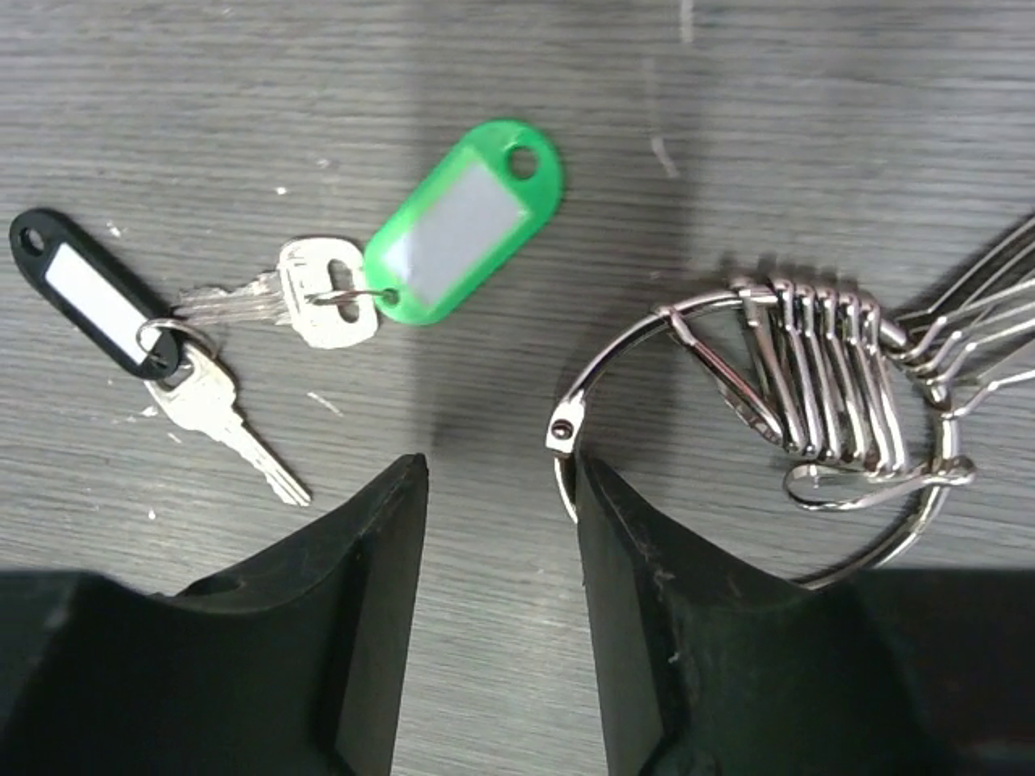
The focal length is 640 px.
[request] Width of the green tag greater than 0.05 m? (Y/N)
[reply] N.
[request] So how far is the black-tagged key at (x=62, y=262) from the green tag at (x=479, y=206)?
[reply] 0.102 m.
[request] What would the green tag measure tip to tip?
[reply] 0.049 m.
